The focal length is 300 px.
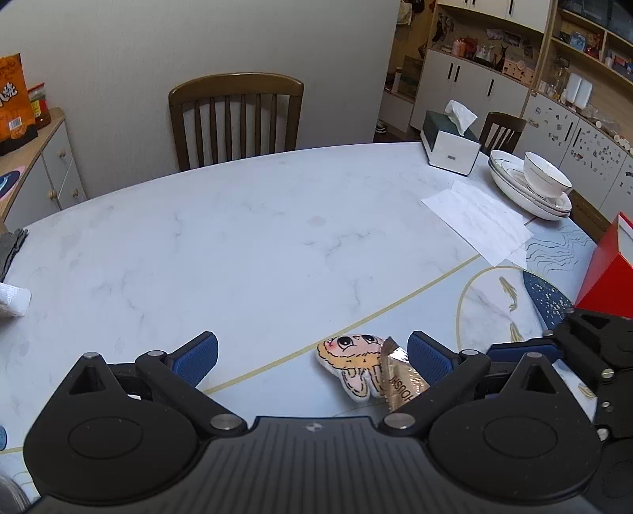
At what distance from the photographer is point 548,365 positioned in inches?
2.78

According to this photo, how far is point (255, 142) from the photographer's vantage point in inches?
40.04

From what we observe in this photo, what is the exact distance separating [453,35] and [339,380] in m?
2.938

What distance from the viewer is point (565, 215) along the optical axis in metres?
0.390

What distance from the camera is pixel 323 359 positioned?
0.653 ft

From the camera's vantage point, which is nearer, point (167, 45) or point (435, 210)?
point (435, 210)

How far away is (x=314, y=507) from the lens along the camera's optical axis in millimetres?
36

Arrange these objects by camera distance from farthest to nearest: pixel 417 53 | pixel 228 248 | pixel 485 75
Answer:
pixel 417 53
pixel 485 75
pixel 228 248

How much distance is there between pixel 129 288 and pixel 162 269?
3.9 centimetres

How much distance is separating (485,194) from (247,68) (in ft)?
2.798

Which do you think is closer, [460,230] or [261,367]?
[261,367]

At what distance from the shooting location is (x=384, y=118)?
8.924 ft

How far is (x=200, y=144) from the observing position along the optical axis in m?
0.936

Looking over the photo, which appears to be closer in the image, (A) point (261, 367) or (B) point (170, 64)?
(A) point (261, 367)

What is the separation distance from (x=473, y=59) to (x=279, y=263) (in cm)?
265.8

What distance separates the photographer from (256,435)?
54 mm

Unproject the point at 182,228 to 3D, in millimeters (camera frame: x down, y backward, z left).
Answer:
(-39, -303, 144)

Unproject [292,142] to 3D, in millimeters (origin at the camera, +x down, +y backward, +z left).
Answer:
(-440, -1020, 75)

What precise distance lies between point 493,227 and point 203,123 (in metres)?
0.928

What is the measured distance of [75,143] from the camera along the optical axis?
0.666 m

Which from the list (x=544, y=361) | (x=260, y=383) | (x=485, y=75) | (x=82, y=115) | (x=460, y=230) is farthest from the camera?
(x=485, y=75)

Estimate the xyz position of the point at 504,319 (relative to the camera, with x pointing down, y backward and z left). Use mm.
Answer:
(59, -262, -201)

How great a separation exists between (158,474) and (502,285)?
0.360 meters
